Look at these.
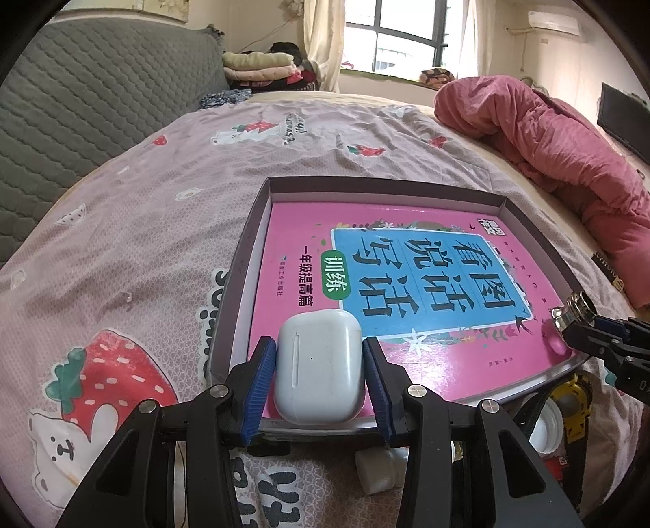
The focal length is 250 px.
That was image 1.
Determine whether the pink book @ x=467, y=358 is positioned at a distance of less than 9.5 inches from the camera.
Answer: Yes.
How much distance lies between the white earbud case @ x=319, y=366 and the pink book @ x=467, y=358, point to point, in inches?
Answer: 3.9 inches.
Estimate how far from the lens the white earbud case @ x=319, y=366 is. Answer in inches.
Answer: 4.1 inches.
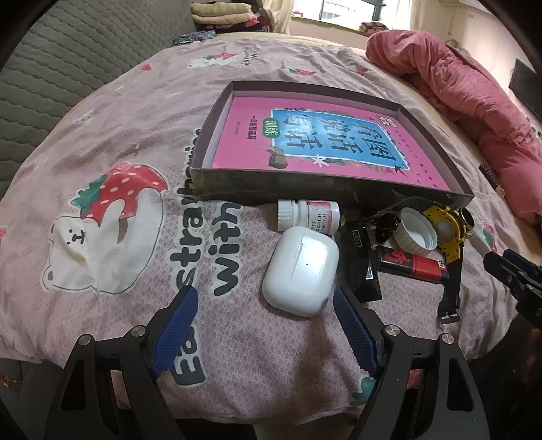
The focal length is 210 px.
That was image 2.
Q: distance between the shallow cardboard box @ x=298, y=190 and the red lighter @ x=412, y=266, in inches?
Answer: 4.4 inches.
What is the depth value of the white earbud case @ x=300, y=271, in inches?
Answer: 5.0 inches.
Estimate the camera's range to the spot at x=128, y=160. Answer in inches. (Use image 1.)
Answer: 14.5 inches.
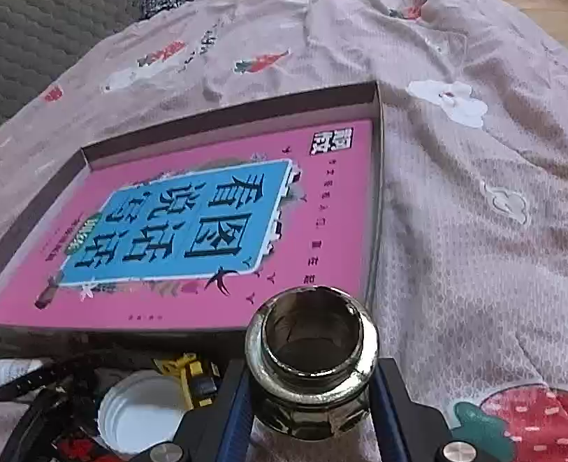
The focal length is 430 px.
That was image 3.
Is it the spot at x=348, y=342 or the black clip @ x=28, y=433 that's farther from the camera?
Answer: The black clip @ x=28, y=433.
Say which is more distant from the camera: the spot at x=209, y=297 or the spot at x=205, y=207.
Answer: The spot at x=205, y=207.
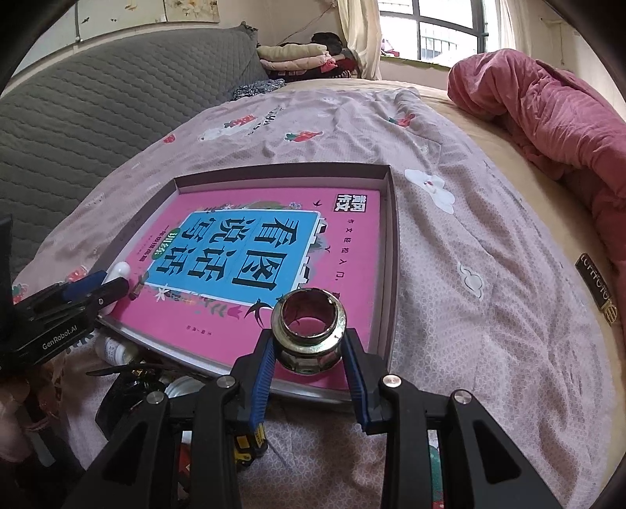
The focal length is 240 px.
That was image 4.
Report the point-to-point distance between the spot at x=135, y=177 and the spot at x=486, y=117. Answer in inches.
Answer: 41.0 inches.
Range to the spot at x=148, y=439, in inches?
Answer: 1.7 inches.
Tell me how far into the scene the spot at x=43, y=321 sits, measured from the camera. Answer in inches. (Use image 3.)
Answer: 10.0 inches.
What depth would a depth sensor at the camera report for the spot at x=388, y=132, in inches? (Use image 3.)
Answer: 12.1 inches.
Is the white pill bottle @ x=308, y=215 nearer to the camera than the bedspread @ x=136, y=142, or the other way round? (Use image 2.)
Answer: The white pill bottle.
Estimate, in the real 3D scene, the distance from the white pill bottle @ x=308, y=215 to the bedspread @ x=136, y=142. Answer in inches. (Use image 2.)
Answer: 8.8 inches.
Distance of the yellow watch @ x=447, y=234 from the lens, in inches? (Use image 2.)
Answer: 5.9 inches.
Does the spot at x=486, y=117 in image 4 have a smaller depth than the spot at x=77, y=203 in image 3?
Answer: No.
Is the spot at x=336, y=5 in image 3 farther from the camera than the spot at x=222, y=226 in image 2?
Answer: Yes.
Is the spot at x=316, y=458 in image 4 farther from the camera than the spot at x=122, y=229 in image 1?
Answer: No.
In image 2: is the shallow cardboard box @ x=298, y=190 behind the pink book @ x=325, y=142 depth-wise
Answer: No.
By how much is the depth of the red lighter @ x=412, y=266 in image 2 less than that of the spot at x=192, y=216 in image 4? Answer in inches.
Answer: 5.0 inches.
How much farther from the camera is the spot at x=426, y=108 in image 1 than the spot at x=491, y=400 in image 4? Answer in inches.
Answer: 42.2 inches.
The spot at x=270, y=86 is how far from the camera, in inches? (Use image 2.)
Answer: 10.6 inches.
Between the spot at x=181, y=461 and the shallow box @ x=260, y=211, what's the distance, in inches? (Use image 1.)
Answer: 7.7 inches.
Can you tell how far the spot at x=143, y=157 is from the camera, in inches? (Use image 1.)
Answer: 14.6 inches.
